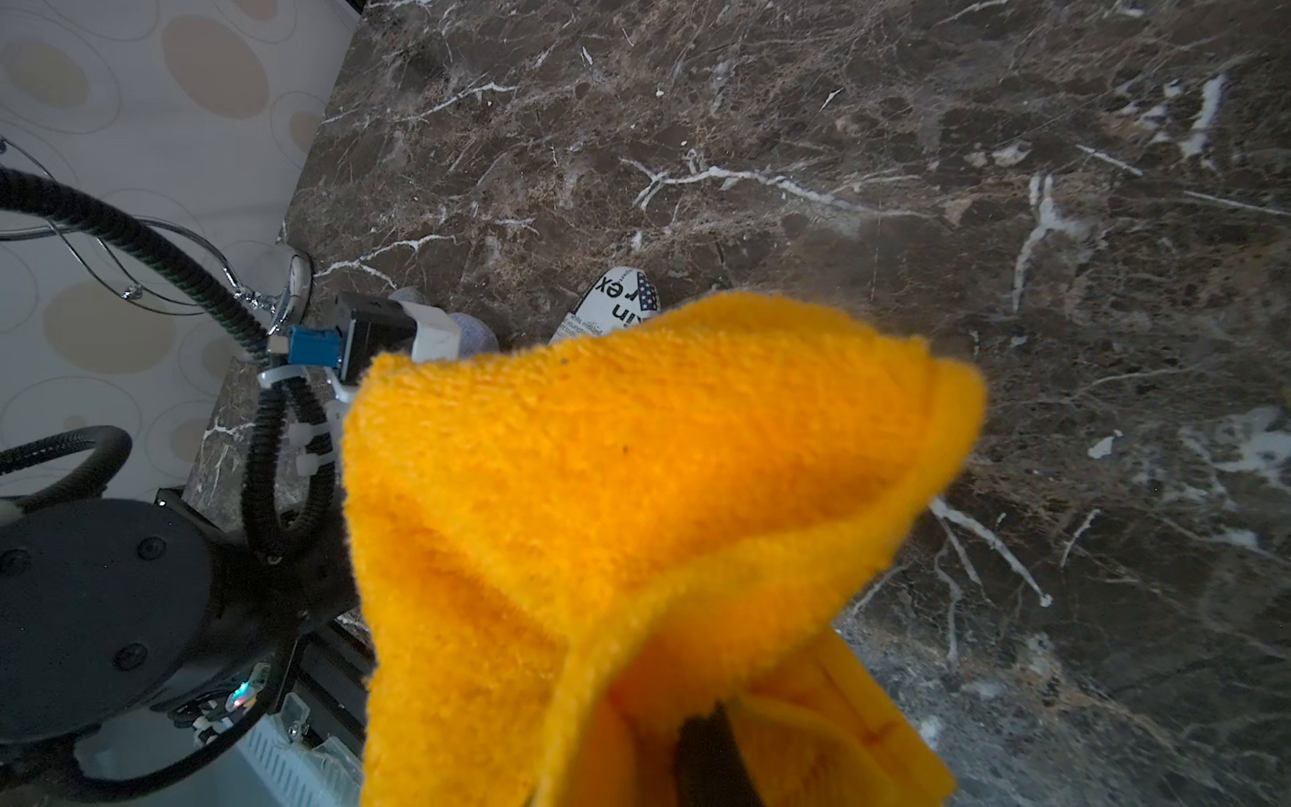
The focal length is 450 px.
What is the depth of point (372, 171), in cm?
54.5
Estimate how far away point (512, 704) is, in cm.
8.1
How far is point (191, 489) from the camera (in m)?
0.573
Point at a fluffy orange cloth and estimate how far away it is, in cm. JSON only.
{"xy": [625, 508], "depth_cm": 6.2}
